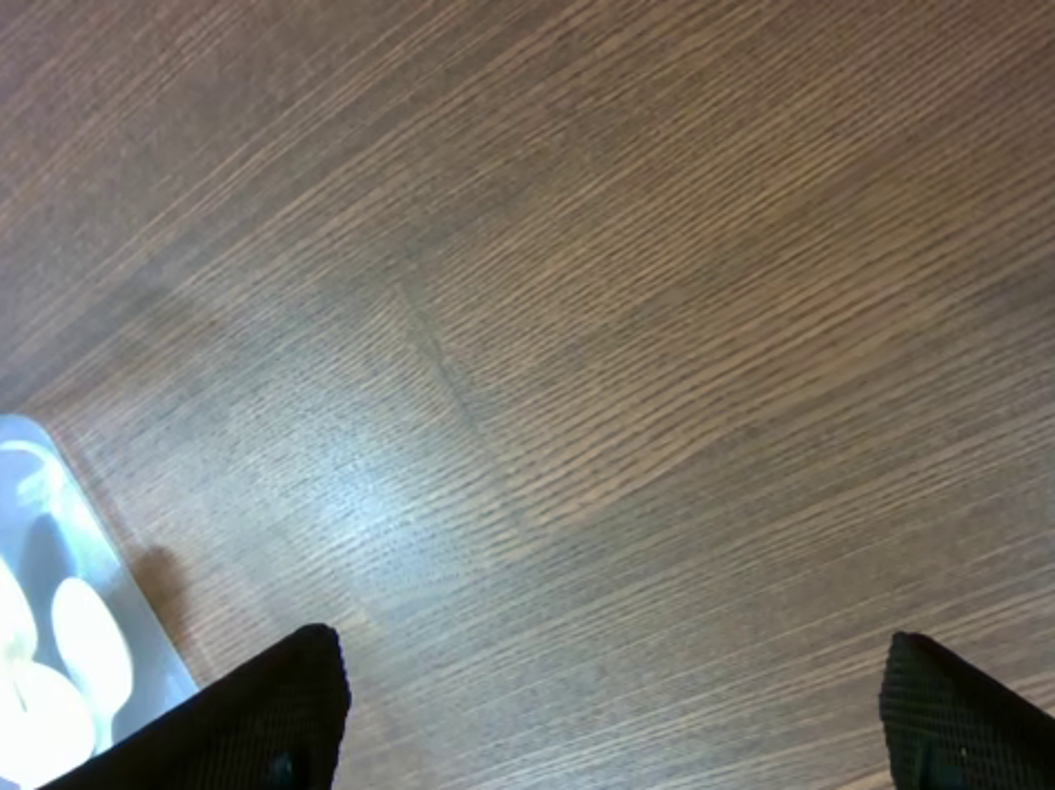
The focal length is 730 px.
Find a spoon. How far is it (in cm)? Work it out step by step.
Pixel: (92, 644)
Edge pixels: (67, 579), (117, 712)
Size in the image = √((117 − 67)² + (712 − 579)²) = 142 px
Real size ≈ 5.7 cm
Depth = focal length × real size ÷ size in the image = 730 × 5.7 ÷ 142 = 29.3 cm
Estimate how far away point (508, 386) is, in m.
0.244
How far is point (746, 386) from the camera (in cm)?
22.6
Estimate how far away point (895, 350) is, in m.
0.215
